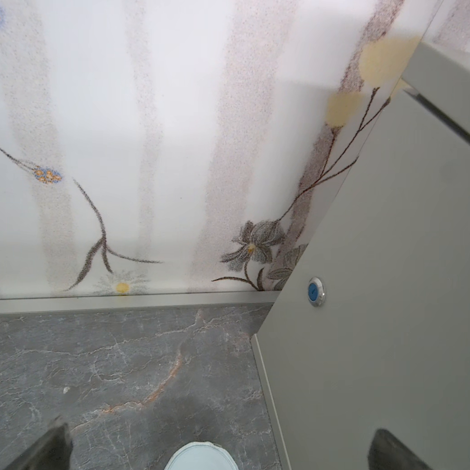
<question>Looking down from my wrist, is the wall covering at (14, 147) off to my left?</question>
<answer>Yes</answer>
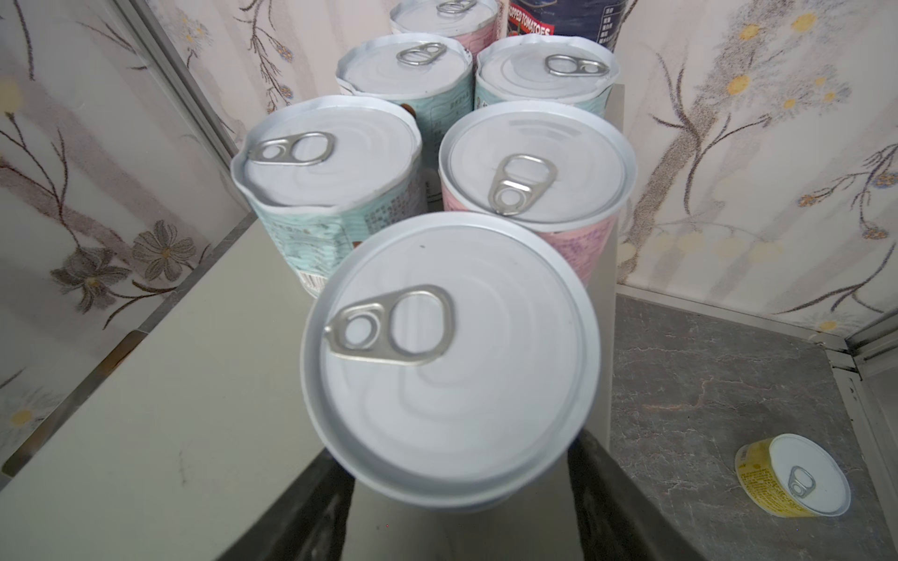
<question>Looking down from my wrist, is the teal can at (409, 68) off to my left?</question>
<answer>Yes</answer>
